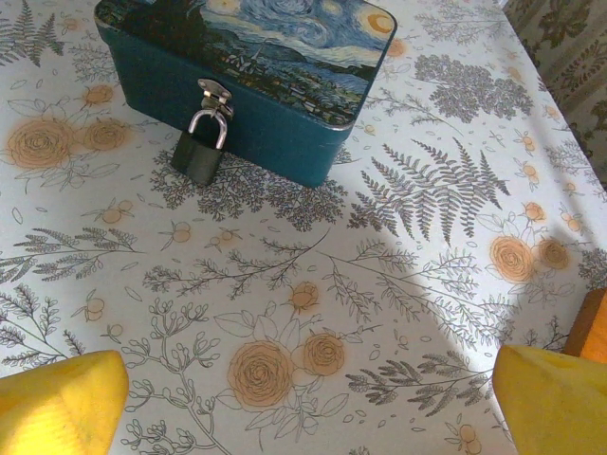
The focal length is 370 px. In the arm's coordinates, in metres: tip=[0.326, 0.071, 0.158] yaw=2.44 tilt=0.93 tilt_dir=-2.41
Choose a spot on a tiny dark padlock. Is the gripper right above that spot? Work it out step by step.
Tiny dark padlock: at (196, 160)
Going straight down, the gripper lands at: (266, 397)
Error right in the picture ≈ -0.054 m
Error up in the picture ≈ 0.148 m
Picture right, in the arm's axes = (cos(yaw), sin(yaw)) = (cos(2.44), sin(2.44)) = (-0.764, 0.645)
Picture up, in the arm's axes = (-sin(yaw), cos(yaw)) = (-0.645, -0.764)
Move = error right × picture right + error up × picture up = -0.054 × (-0.764, 0.645) + 0.148 × (-0.645, -0.764) = (-0.054, -0.148) m
Goal = tip + move = (0.326, 0.071) + (-0.054, -0.148) = (0.272, -0.077) m
Distance to move = √((-0.054)² + (-0.148)²) = 0.158 m
Lined up (within 0.02 m)? 0.158 ≥ 0.02, so no
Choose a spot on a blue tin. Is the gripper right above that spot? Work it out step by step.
Blue tin: at (298, 62)
Going straight down, the gripper lands at: (266, 397)
Error right in the picture ≈ 0.008 m
Error up in the picture ≈ 0.191 m
Picture right, in the arm's axes = (cos(yaw), sin(yaw)) = (cos(2.44), sin(2.44)) = (-0.764, 0.645)
Picture up, in the arm's axes = (-sin(yaw), cos(yaw)) = (-0.645, -0.764)
Move = error right × picture right + error up × picture up = 0.008 × (-0.764, 0.645) + 0.191 × (-0.645, -0.764) = (-0.129, -0.141) m
Goal = tip + move = (0.326, 0.071) + (-0.129, -0.141) = (0.197, -0.070) m
Distance to move = √((-0.129)² + (-0.141)²) = 0.191 m
Lined up (within 0.02 m)? 0.191 ≥ 0.02, so no
